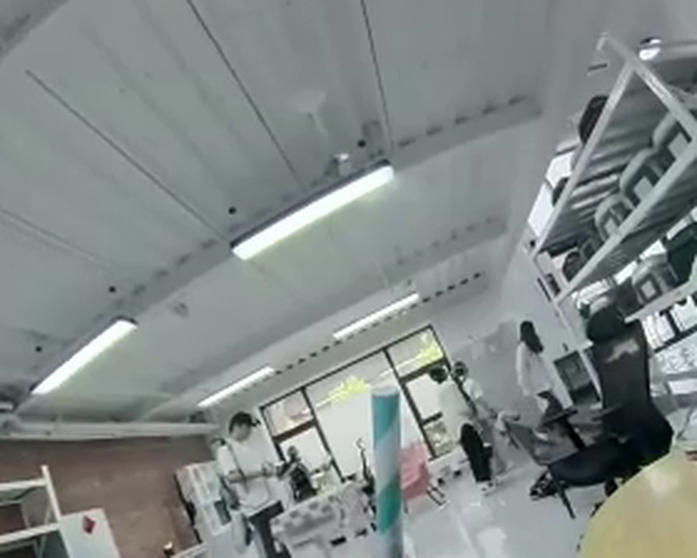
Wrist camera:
The distance from the camera to point <187, 379> is 4.6 m.
The distance between the lens and point <158, 392> is 4.6 m.
Measured from the camera, the closer of point <80, 330> and point <187, 514> is point <80, 330>.
Out of point <113, 178> and point <504, 98>, the one further from the camera is point <504, 98>.
The straight-line distance between point <187, 379> and point <504, 98> is 4.6 m.
The Euclidean distance from point <158, 392> to point <98, 123> measures 3.7 m.
